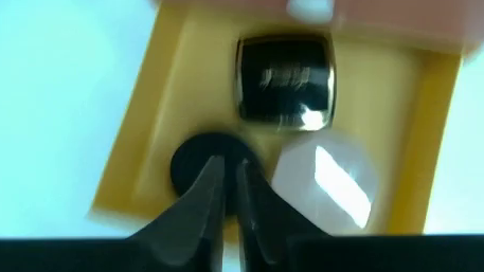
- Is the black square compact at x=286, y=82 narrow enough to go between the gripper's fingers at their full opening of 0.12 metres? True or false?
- True
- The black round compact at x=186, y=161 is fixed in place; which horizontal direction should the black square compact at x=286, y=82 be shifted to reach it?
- Left
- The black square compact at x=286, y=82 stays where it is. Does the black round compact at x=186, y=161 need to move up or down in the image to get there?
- Up
